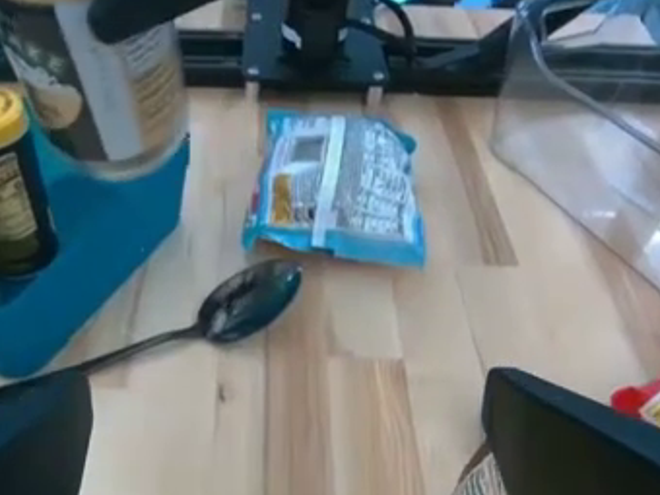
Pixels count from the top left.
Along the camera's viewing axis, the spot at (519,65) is 48.3 centimeters out.
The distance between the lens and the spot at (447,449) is 32.9 centimeters.
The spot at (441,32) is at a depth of 67.0 centimeters.
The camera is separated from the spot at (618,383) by 37.6 centimeters.
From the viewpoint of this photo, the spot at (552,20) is 52.8 centimeters away.
